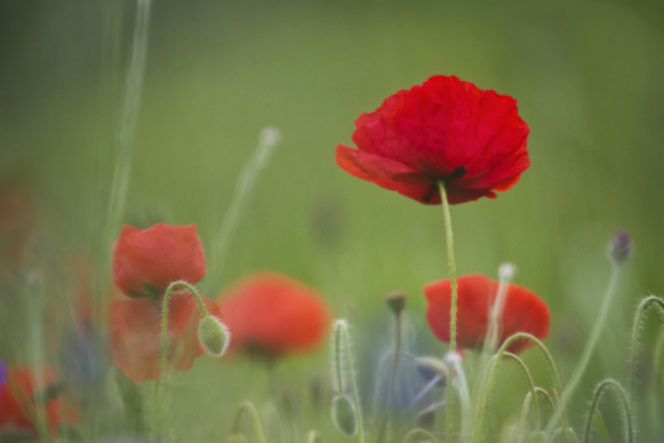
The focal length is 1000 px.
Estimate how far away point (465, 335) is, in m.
0.470
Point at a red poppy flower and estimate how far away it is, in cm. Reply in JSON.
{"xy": [440, 142], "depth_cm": 42.1}
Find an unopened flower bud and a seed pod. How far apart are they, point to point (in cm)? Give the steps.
Unopened flower bud: at (213, 335), depth ≈ 40.8 cm
Seed pod: at (344, 415), depth ≈ 40.6 cm
Gap in the image plane ≈ 6.2 cm
Depth gap = 40.8 − 40.6 = 0.2 cm
Total distance = √(gap in the image plane² + depth gap²) = √(6.2² + 0.2²) = 6.2 cm
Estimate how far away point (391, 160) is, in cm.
42.1
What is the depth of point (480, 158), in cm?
42.4
